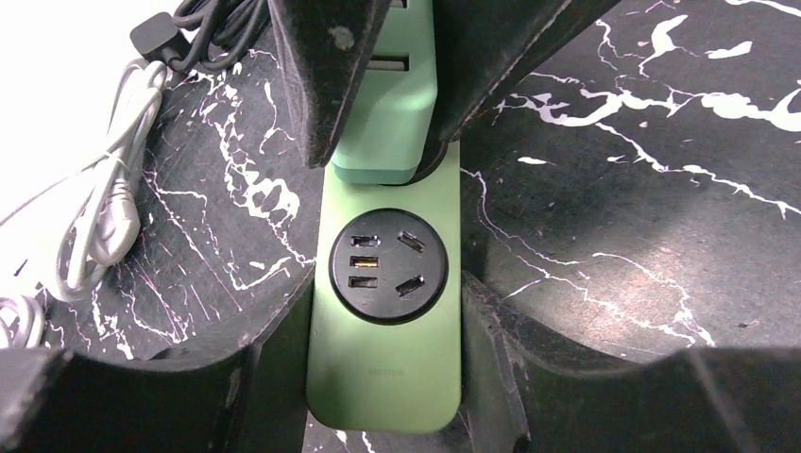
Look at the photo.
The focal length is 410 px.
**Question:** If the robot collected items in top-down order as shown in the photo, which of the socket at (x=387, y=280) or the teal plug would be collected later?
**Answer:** the socket

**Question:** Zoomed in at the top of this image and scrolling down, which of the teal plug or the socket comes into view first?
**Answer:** the teal plug

